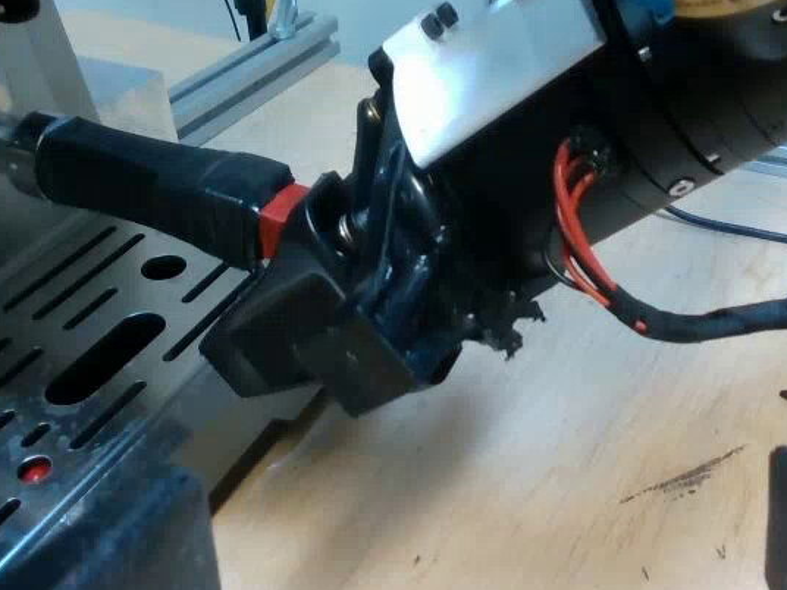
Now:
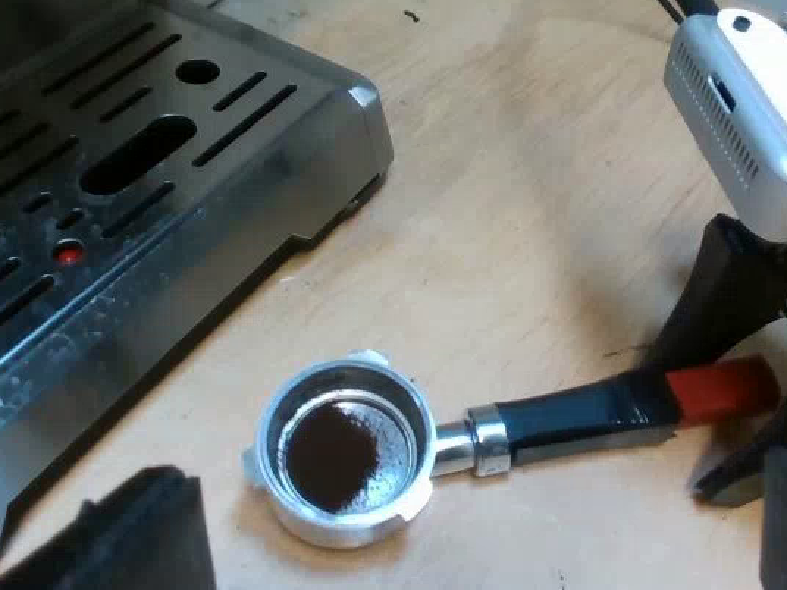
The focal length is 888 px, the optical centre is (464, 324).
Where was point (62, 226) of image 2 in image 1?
[27, 443]
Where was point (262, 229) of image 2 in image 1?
[241, 417]
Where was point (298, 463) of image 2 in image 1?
out of view
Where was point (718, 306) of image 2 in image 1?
moved
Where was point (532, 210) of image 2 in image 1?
[520, 360]
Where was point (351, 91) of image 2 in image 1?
hidden
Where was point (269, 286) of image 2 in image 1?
[255, 477]
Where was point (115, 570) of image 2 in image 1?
on the gripper
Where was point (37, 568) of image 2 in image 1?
on the gripper
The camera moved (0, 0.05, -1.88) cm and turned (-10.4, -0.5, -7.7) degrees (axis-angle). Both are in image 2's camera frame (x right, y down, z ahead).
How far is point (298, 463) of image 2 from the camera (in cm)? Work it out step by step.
Same point in image 1: out of view, so can't triangulate
Depth by eye ≈ 31.1 cm
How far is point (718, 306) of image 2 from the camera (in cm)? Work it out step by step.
Same point in image 1: it moved, so can't triangulate
Depth by eye ≈ 33.0 cm
